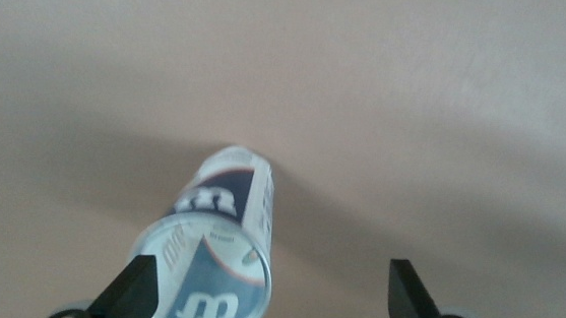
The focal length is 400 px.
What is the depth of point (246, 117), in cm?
40.0
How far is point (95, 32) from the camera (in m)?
0.38
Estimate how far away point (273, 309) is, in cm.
43.5
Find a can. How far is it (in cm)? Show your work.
Pixel: (231, 229)
Edge pixels: (134, 245), (269, 248)
Size in the image = sqrt((269 - 134)^2 + (248 - 245)^2) = 135 px
Real size: about 7.7 cm
Distance from the camera = focal length * real size / size in the image = 400 * 7.7 / 135 = 22.8 cm
